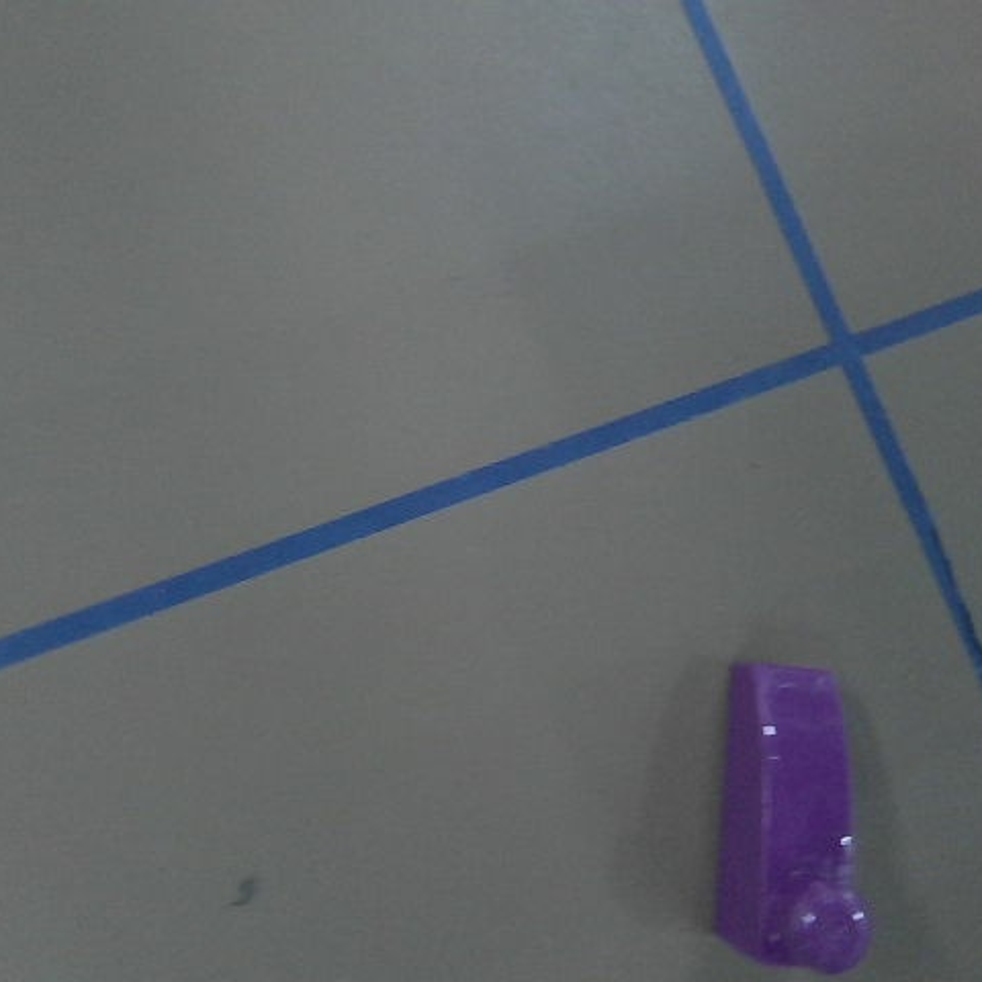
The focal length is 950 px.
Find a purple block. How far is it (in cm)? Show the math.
Location: (790, 905)
Edge pixels: (725, 815), (849, 821)
Apparent span = sqrt((849 - 725)**2 + (821 - 815)**2) = 124 px
Actual span ~ 4.1 cm
Depth = focal length * actual span / apparent span = 950 * 4.1 / 124 = 31.4 cm
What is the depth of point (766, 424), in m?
0.380
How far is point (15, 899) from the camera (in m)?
0.310
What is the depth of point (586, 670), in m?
0.351
